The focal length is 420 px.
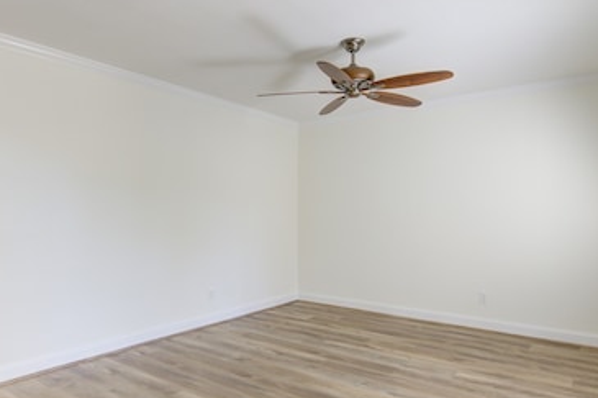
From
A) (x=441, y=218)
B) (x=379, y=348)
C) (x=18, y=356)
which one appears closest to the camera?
(x=18, y=356)

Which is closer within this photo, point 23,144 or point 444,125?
point 23,144

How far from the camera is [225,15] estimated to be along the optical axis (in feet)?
9.47

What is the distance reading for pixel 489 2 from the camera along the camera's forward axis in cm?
284

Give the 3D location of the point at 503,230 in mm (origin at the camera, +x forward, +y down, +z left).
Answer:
(4713, 348, -2199)

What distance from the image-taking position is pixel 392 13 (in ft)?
9.68

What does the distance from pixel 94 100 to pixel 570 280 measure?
4871 millimetres

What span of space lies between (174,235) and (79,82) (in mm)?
1713

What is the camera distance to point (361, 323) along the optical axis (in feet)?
16.1

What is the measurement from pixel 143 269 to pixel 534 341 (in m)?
3.98

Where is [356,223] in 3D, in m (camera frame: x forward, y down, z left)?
(5.70, 0.34, -0.75)

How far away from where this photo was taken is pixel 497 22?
10.3 ft

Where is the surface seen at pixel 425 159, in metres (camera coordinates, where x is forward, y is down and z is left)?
(5.21, -0.46, -1.50)

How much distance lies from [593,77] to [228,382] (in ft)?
14.4

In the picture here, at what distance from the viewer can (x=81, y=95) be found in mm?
3596

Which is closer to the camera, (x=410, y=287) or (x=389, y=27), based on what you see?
(x=389, y=27)

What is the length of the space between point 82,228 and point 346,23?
2735 mm

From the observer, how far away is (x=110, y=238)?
12.5 feet

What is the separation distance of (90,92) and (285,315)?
10.9 ft

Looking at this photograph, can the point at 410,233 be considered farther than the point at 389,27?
Yes

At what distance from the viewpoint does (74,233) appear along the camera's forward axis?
11.6ft

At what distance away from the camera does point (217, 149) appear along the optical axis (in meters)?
4.95

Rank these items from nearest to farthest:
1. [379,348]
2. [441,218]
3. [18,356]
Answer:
[18,356] < [379,348] < [441,218]
